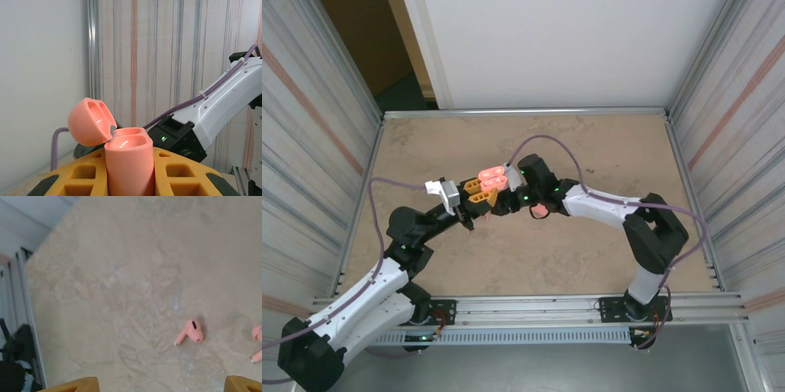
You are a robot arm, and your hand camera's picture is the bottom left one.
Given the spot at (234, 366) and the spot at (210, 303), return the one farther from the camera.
the spot at (210, 303)
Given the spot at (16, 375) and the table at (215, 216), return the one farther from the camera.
the spot at (16, 375)
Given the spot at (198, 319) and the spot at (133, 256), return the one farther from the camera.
the spot at (133, 256)
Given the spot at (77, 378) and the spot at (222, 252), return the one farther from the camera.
the spot at (77, 378)
